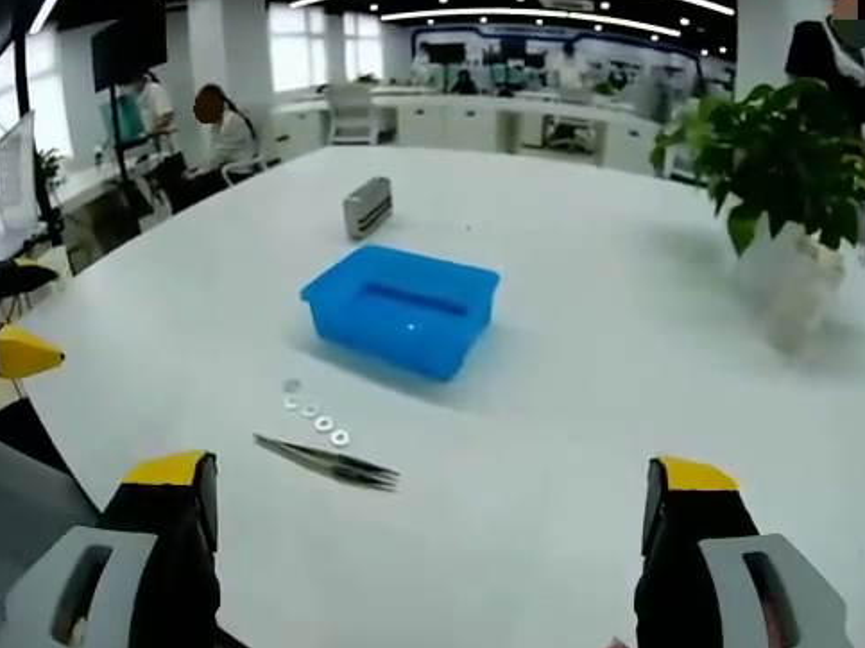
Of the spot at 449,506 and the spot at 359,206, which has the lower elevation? It's the spot at 449,506.
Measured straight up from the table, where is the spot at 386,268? Its height is 1.1 inches.
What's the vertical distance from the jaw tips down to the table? I'd estimate 5.1 inches.
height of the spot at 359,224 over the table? It's 1.1 inches up.
